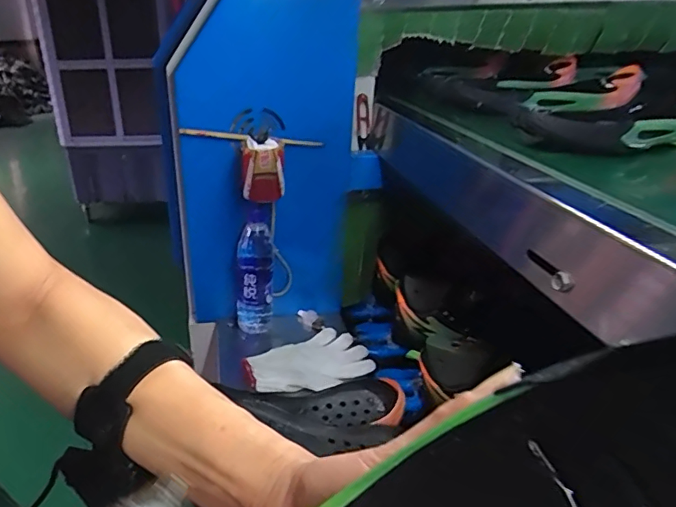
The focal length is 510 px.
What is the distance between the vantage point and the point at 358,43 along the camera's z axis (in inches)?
32.82

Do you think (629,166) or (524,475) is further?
(629,166)

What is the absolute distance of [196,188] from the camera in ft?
2.87

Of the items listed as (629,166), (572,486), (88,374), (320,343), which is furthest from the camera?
(320,343)

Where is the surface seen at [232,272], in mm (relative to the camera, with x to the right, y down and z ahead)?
(-190, 33, 890)

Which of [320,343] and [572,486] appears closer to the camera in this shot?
[572,486]

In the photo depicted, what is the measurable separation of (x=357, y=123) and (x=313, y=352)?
1.281ft

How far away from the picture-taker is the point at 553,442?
18.1 centimetres

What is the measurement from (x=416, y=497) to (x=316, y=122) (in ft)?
2.66

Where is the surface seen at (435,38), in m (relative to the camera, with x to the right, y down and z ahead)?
(0.148, -0.341, 0.860)

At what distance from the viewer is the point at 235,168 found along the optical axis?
2.700ft

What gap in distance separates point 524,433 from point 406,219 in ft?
2.40

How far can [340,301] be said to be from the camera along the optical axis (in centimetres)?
96.7

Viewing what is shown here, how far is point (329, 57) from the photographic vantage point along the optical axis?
876mm

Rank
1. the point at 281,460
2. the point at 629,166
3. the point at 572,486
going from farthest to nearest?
the point at 629,166 → the point at 281,460 → the point at 572,486

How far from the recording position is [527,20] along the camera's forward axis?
0.89 metres

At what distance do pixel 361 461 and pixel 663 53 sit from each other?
3.231ft

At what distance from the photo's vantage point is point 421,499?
7.64 inches

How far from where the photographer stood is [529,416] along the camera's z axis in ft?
0.61

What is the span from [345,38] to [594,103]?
36.8 centimetres

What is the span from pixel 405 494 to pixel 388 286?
2.798 ft

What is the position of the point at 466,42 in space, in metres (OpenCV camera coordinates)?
(0.198, -0.336, 0.875)

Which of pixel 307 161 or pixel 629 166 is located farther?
pixel 307 161
